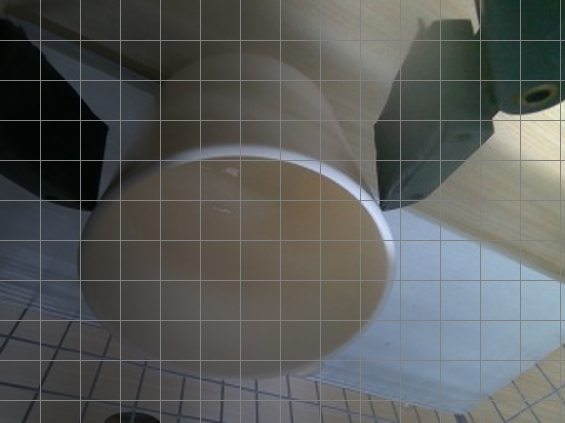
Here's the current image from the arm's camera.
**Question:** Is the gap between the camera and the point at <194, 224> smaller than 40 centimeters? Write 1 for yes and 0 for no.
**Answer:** 1

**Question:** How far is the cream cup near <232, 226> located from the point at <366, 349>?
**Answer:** 16.1 centimeters

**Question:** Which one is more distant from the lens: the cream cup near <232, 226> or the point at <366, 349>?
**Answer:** The point at <366, 349>

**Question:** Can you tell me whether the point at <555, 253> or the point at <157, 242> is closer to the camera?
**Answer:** The point at <157, 242>

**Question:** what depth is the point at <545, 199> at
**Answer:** 23.2 centimeters

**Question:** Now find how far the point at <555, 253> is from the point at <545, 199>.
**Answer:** 5.0 centimeters

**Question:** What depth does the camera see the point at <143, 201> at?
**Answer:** 13.5 centimeters

